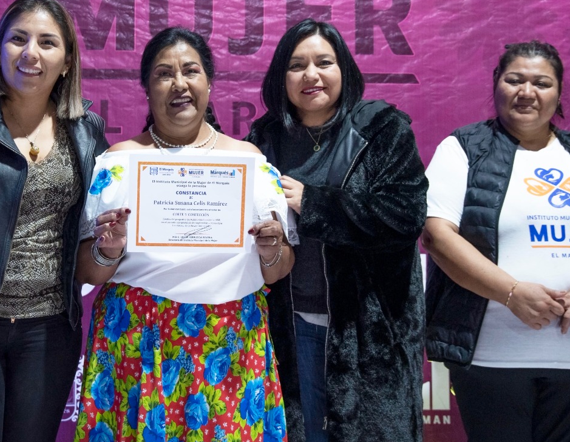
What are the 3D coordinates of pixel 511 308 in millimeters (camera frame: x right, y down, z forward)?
(707, 275, 2310)

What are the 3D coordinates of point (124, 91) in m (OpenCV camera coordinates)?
(-0.69, -0.56, 3.11)

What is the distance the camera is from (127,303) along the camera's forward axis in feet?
6.37

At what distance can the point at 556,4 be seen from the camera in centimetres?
327

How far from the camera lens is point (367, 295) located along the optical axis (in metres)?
2.13

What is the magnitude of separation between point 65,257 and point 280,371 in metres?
0.70

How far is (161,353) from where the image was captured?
190 centimetres

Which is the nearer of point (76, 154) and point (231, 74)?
point (76, 154)

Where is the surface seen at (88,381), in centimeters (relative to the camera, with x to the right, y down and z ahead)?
(-53, 43, 195)

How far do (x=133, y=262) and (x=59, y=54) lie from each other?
0.64 meters

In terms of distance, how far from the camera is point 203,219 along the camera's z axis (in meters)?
1.85

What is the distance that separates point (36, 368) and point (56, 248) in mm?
330

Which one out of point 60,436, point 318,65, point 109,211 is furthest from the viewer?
point 60,436

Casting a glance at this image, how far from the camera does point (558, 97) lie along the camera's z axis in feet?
8.37

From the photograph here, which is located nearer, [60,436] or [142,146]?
[142,146]

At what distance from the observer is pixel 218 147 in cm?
208

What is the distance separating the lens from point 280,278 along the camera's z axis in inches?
83.6

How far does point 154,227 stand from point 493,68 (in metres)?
2.04

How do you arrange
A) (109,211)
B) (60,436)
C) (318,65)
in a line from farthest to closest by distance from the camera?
(60,436), (318,65), (109,211)

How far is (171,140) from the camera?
6.84ft

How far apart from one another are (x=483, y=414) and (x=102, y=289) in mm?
1276

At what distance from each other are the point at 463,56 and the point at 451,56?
0.05 m

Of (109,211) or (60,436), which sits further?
(60,436)
